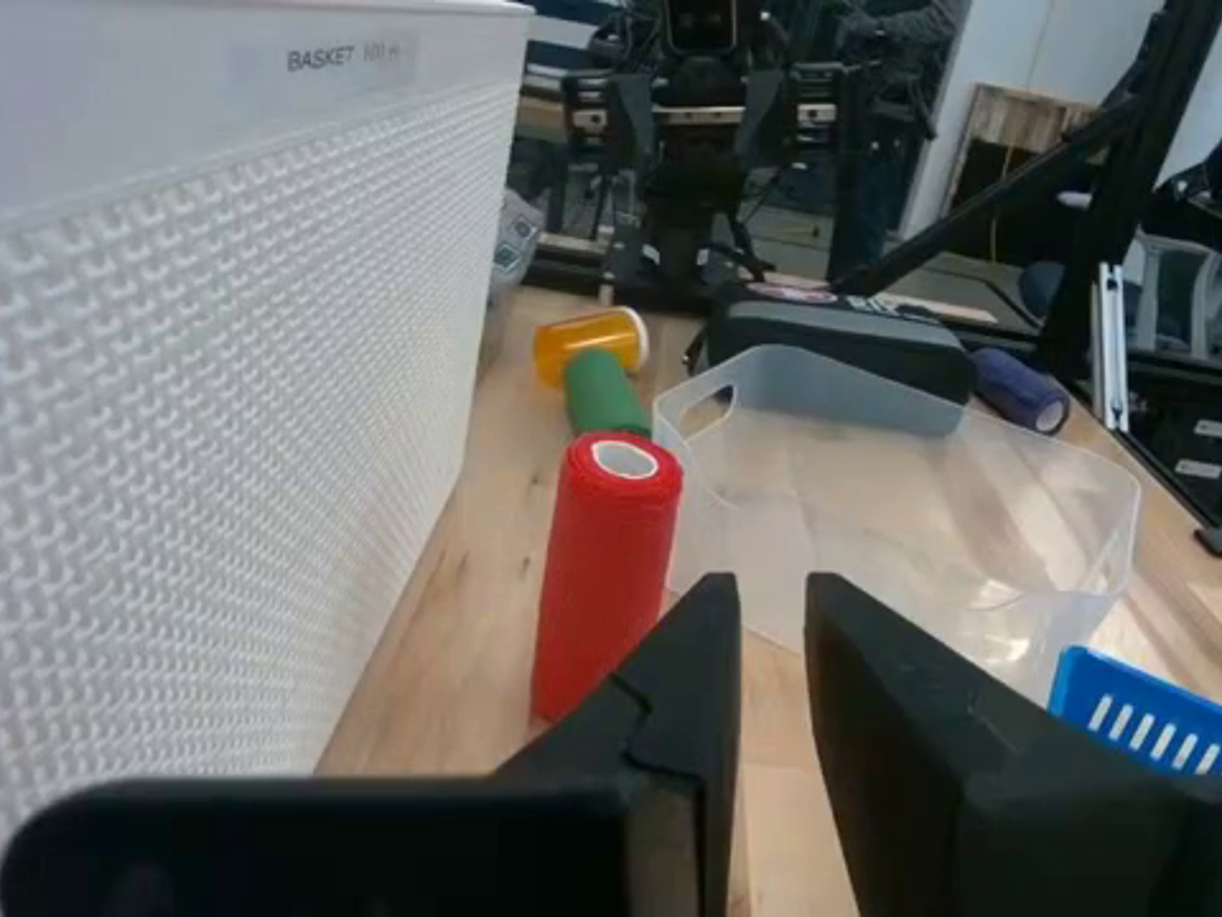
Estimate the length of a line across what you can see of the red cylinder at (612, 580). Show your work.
True size ≈ 3.9 cm
Endpoints: (547, 570), (662, 589)
Size in pixels = sqrt((662 - 547)^2 + (589 - 570)^2) = 117 px
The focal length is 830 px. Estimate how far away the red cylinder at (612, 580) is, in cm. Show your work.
Distance from the camera = focal length * true size / size in pixels = 830 * 3.9 / 117 = 27.7 cm
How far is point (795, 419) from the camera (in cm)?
58.8
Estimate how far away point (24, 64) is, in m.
0.082
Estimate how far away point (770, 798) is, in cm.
28.8
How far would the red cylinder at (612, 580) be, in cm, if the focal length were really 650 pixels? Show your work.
Distance from the camera = focal length * true size / size in pixels = 650 * 3.9 / 117 = 21.7 cm
